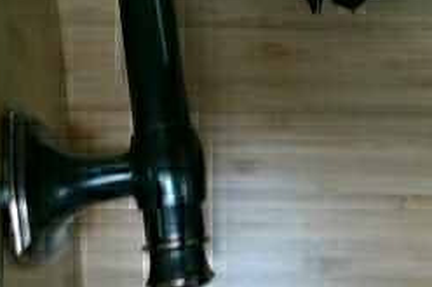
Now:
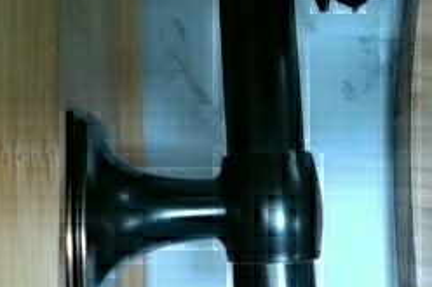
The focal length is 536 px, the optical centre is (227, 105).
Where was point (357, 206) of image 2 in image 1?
out of view
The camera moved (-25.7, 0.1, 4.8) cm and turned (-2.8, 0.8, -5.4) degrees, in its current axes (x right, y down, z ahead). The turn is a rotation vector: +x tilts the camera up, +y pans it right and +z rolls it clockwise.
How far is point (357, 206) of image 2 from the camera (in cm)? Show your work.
Same point in image 1: out of view, so can't triangulate
Estimated depth ≈ 20.8 cm
